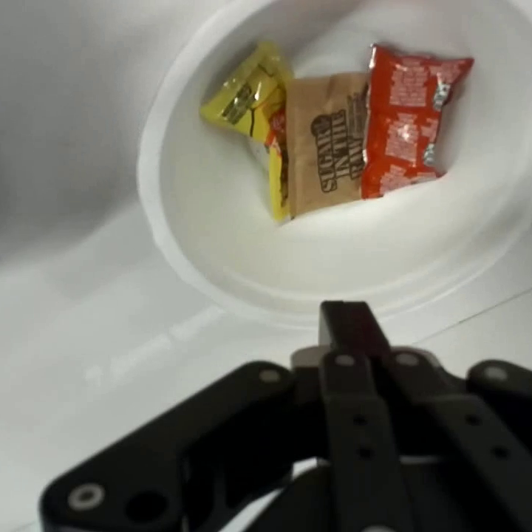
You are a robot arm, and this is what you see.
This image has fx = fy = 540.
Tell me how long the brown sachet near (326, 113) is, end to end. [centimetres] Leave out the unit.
5.6
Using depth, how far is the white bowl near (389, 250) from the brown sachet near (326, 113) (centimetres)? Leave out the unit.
6.8
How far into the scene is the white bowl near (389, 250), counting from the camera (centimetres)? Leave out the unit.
24.4
